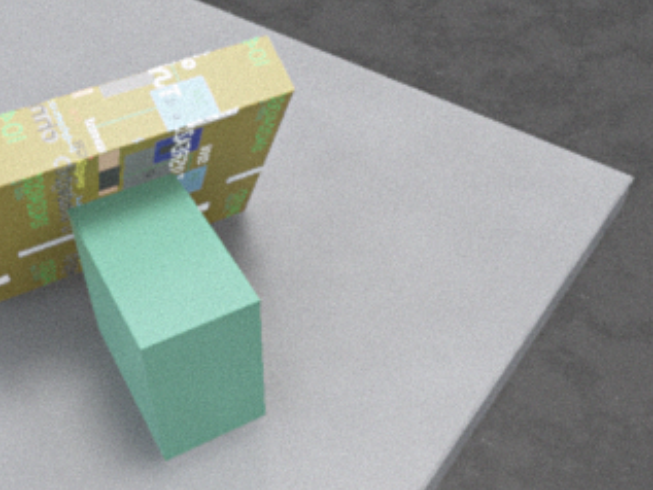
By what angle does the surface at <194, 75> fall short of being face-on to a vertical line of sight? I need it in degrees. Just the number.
26
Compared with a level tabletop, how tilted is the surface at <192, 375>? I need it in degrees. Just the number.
90
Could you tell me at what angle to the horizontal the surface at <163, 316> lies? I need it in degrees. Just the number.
0
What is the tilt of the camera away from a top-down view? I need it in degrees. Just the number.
44
